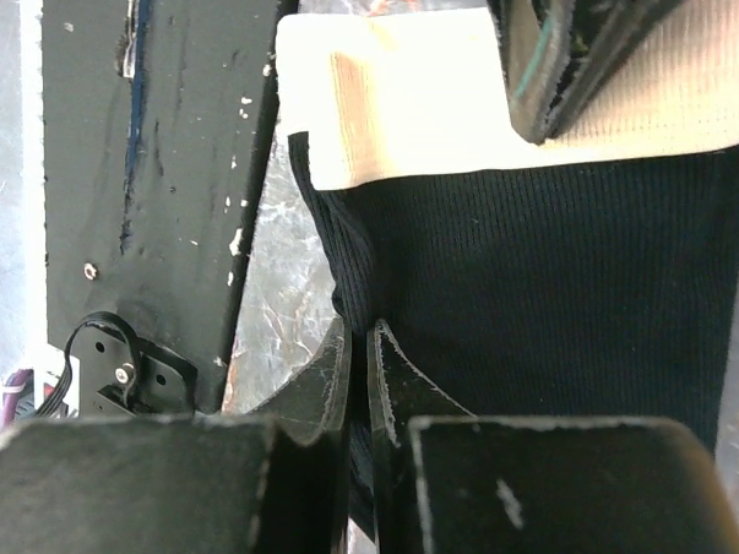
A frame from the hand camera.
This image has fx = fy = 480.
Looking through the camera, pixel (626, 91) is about 11.4 centimetres away.
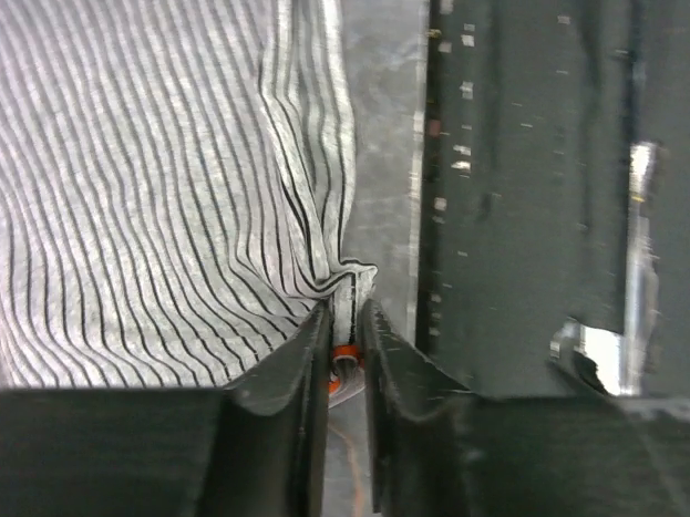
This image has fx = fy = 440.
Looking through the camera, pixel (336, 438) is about 15.8 centimetres away.
